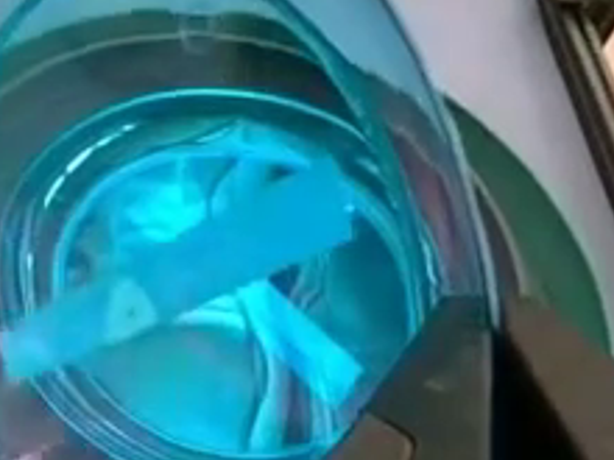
(1) Can you tell how far the surface at (93, 129) is from the camera (centimetres)? Leave out the unit.
Solution: 15.5
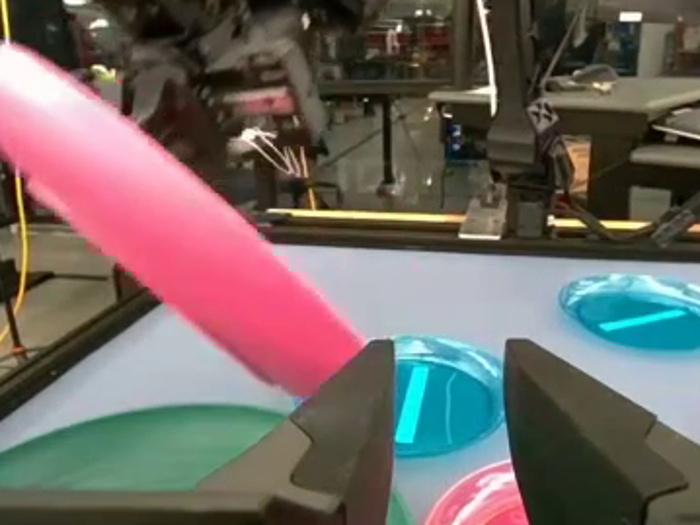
(2) Can you tell how far the surface at (176, 98) is from the camera (centimetres)? Leave out the unit.
Solution: 34.1
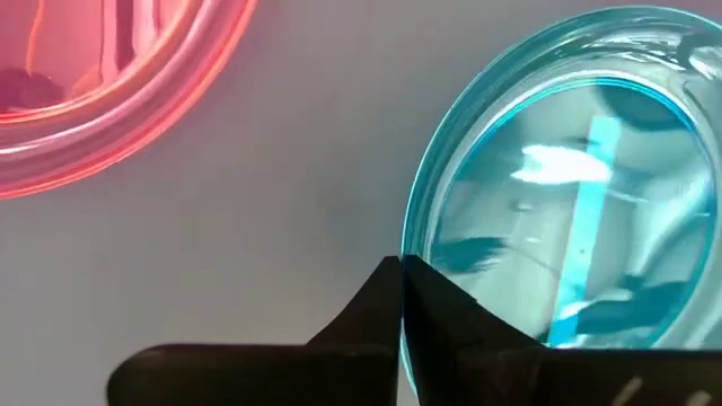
(3) Can you tell how far the surface at (522, 55) is from the camera (centimetres)? Leave out the unit.
Solution: 11.7
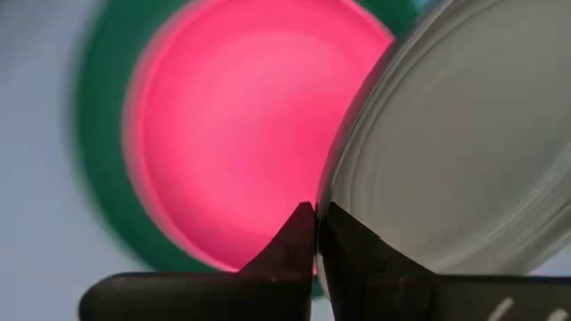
(4) Can you tell how far the surface at (144, 144) is from the camera (centimetres)? Leave out the unit.
Solution: 17.4
